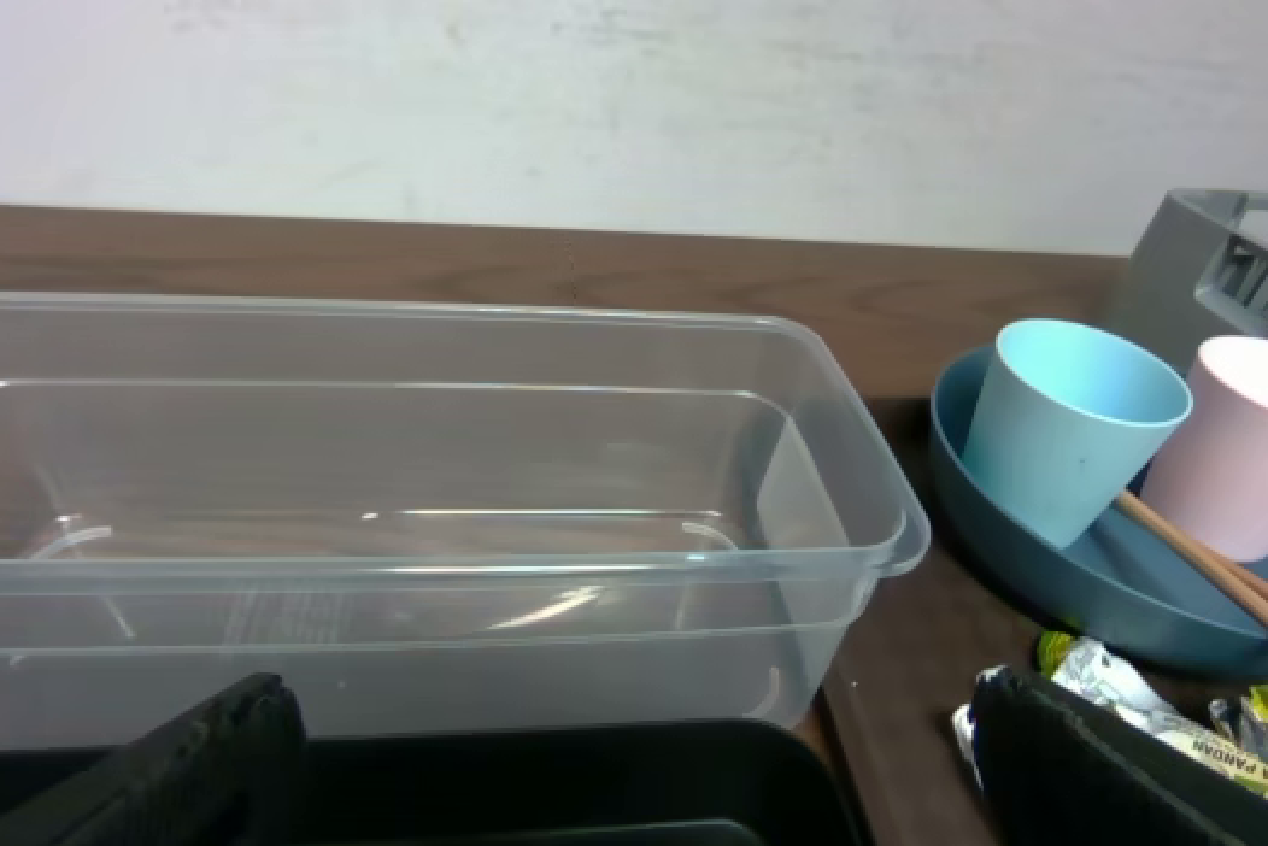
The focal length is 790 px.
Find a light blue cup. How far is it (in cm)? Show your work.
Position in the image: (1042, 420)
Edge pixels: (993, 359), (1131, 476)
Span in pixels = √((1131 − 993)² + (476 − 359)²) = 181 px
True span ≈ 7.0 cm
Depth = focal length × true span ÷ span in pixels = 790 × 7.0 ÷ 181 = 30.6 cm
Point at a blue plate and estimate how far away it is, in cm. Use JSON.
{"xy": [1165, 615], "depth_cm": 27.7}
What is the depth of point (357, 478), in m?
0.323
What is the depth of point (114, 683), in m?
0.205
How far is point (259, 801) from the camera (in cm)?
8.6
